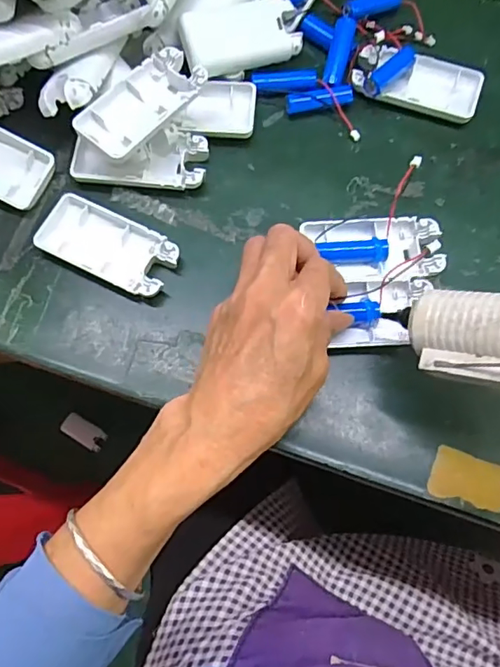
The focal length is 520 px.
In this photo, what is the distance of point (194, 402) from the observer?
27.2cm

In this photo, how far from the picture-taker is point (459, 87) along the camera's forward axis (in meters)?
0.40

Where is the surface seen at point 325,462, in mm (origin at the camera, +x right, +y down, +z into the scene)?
(47, 80, 322)

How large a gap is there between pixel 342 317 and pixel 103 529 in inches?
7.22

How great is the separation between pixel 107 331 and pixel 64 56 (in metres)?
0.18

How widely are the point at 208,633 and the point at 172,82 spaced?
0.41m

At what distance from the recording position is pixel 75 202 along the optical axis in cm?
36.2

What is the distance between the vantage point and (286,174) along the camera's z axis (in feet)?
1.25

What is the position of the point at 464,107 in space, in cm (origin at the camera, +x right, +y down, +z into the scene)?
(16.0, -16.9, 39.0)

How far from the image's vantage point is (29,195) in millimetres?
365

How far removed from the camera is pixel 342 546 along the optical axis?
519 millimetres

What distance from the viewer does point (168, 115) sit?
352mm

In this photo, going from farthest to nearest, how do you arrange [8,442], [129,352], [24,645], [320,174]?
[8,442], [320,174], [129,352], [24,645]

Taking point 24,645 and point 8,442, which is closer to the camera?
point 24,645

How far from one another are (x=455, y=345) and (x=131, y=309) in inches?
8.05

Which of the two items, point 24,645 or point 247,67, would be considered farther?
point 247,67

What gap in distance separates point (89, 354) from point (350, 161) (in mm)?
232

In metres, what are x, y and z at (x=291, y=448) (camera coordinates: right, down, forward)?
(0.026, 0.071, 0.326)

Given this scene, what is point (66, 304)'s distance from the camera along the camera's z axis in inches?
13.94

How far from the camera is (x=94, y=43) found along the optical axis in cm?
35.2

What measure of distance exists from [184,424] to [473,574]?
0.46 metres

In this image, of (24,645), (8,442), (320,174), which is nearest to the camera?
(24,645)
